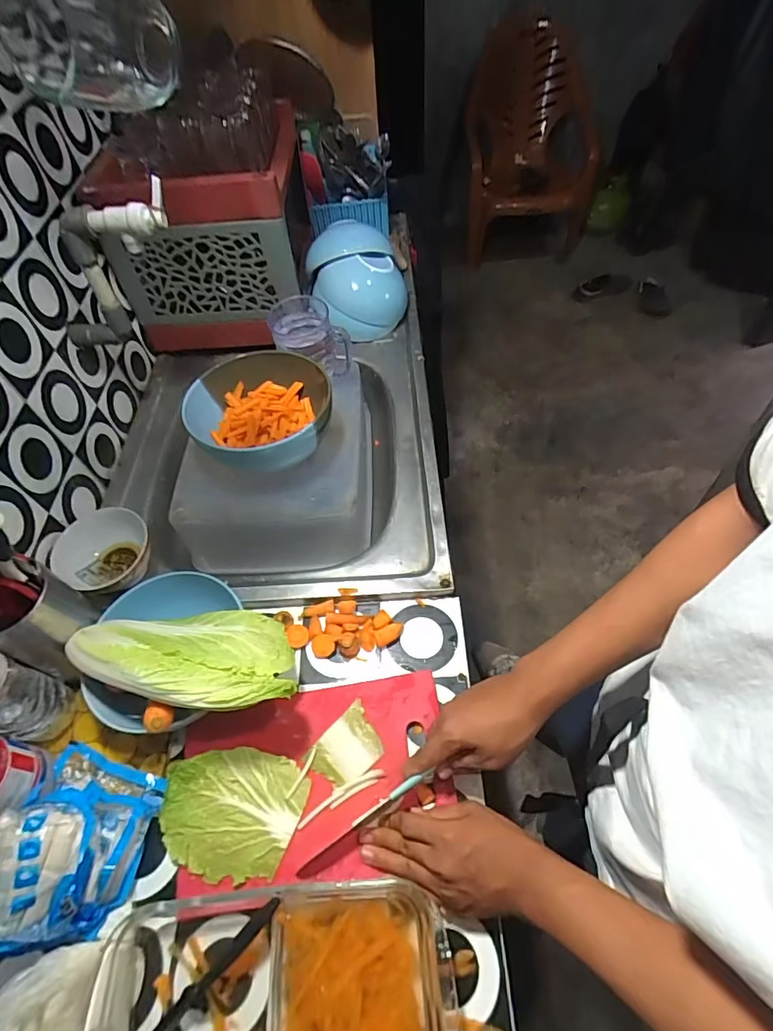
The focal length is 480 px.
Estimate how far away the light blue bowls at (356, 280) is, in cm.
89.7
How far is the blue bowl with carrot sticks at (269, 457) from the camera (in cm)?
71.2
